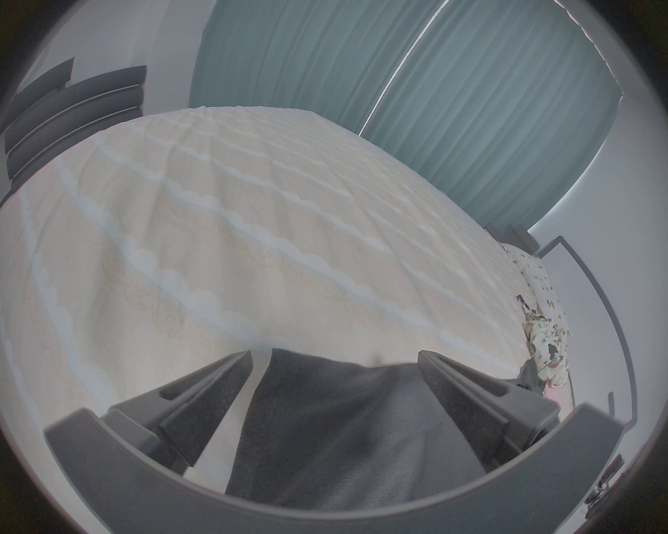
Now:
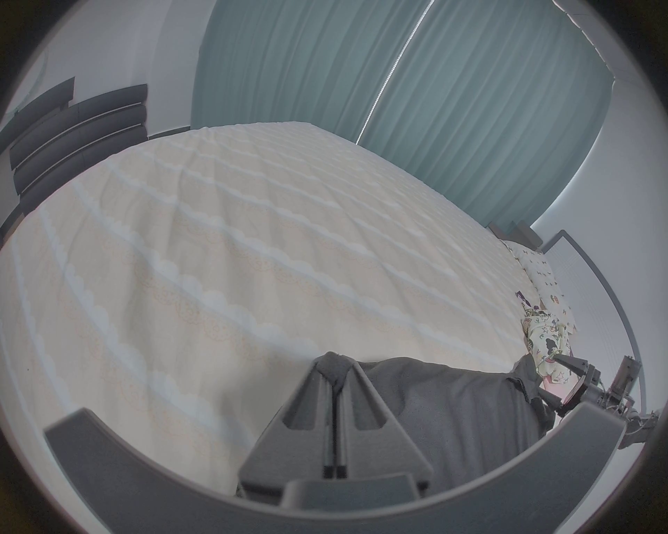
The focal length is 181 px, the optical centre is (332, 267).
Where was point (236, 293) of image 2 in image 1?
[233, 295]
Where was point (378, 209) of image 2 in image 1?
[389, 202]
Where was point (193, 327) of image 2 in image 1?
[176, 342]
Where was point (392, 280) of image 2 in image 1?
[411, 281]
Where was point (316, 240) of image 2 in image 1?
[328, 231]
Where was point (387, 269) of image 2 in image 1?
[405, 268]
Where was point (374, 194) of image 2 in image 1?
[383, 186]
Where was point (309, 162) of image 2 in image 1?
[315, 147]
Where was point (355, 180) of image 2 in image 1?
[363, 170]
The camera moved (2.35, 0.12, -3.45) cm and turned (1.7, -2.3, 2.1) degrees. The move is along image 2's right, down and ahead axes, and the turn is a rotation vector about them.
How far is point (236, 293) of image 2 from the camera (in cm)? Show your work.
Match in image 1: (233, 295)
Lens distortion: too large to triangulate
Depth ≈ 14.5 cm
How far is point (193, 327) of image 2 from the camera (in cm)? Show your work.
Match in image 1: (176, 342)
Lens distortion: too large to triangulate
Depth ≈ 11.4 cm
